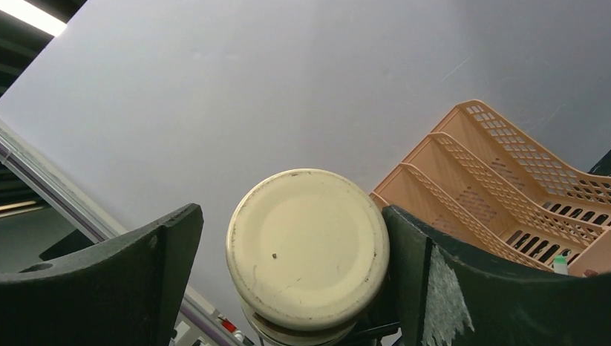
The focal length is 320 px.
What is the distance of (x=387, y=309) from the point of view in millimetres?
202

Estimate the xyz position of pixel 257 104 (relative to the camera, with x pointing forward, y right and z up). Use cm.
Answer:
(63.9, -9.4, 13.6)

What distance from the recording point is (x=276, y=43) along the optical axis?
2.069ft

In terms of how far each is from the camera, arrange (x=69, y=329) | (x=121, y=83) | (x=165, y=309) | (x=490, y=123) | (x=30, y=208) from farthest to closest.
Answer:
1. (x=30, y=208)
2. (x=121, y=83)
3. (x=490, y=123)
4. (x=165, y=309)
5. (x=69, y=329)

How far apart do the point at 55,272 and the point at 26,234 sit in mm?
3689

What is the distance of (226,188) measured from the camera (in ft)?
2.14

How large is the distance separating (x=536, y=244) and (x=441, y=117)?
291mm

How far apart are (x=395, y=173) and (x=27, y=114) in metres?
0.74

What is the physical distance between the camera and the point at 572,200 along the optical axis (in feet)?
1.89

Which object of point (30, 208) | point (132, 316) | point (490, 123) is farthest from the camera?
point (30, 208)

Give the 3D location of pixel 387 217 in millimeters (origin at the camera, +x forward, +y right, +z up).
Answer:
(137, 35, -19)

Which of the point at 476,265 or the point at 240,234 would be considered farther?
the point at 240,234

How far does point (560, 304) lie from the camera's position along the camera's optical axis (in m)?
0.05

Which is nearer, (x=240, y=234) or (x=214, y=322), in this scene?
(x=240, y=234)

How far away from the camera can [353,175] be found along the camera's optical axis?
25.60 inches

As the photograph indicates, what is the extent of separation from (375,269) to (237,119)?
56.4 centimetres

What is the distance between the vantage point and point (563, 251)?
525 mm

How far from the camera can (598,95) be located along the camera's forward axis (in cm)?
64.9

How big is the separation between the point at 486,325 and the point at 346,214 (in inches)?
2.72

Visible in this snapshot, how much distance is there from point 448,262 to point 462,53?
2.214ft

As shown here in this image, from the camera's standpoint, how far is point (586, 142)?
25.74 inches

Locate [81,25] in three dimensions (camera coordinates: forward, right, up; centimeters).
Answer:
(62.4, -43.8, 28.8)

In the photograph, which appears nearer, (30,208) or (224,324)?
(224,324)
